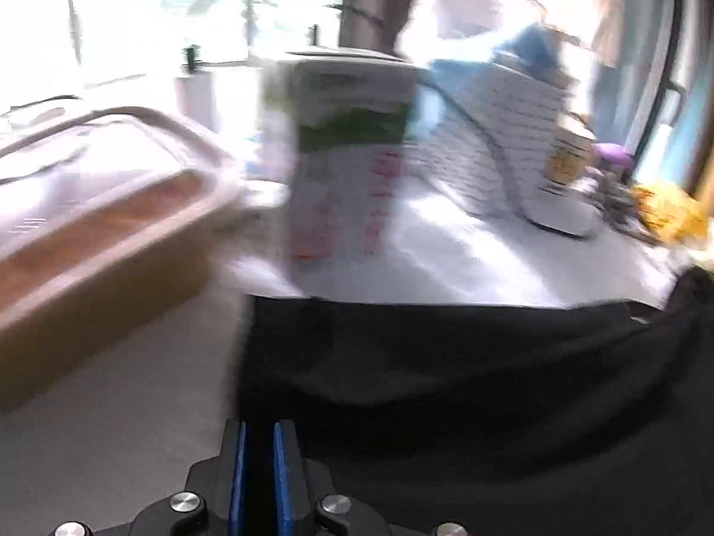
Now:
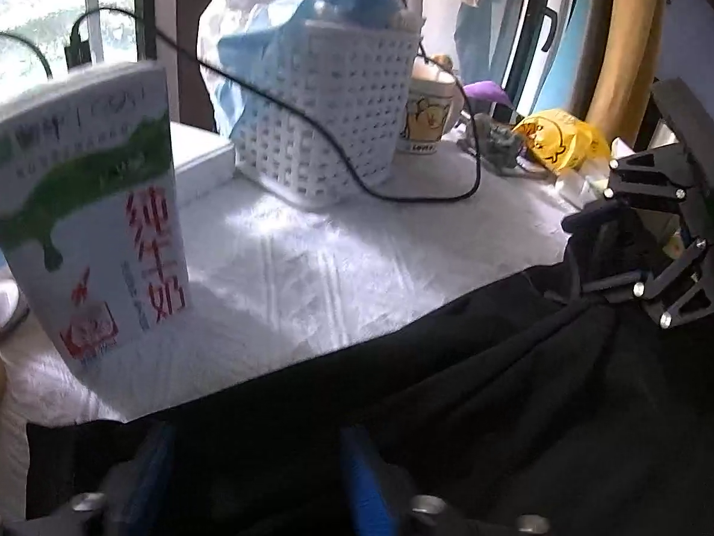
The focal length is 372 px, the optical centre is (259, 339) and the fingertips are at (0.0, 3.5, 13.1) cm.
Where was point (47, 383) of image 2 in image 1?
[255, 278]
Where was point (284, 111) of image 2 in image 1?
[467, 130]
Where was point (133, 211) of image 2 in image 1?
[379, 162]
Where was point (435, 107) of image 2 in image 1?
[573, 156]
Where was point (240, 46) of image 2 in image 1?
[448, 69]
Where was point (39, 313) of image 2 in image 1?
[290, 212]
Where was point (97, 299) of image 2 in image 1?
[331, 220]
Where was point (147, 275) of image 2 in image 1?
[370, 215]
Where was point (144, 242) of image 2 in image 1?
[376, 188]
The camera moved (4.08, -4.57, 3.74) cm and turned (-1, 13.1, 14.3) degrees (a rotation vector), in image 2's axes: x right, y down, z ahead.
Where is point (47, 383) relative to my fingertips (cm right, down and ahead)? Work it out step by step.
In image 1: (255, 278)
Lens distortion: too large to triangulate
Estimated depth ≈ 13.9 cm
Right of the camera ≈ -9.0 cm
Down from the camera ≈ 1.9 cm
From the fingertips = (right, down, depth) - fingertips = (-9.0, 1.9, 13.9) - (0.0, 3.5, 13.1) = (-9.0, -1.6, 0.8) cm
Between the fingers? no
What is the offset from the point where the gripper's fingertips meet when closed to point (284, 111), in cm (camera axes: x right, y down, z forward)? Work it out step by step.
In image 1: (467, 130)
Lens distortion: too large to triangulate
Estimated depth ≈ 16.9 cm
Right of the camera ≈ 1.3 cm
Down from the camera ≈ -12.0 cm
From the fingertips = (right, down, depth) - fingertips = (1.3, -12.0, 16.9) - (0.0, 3.5, 13.1) = (1.3, -15.5, 3.8) cm
Between the fingers? no
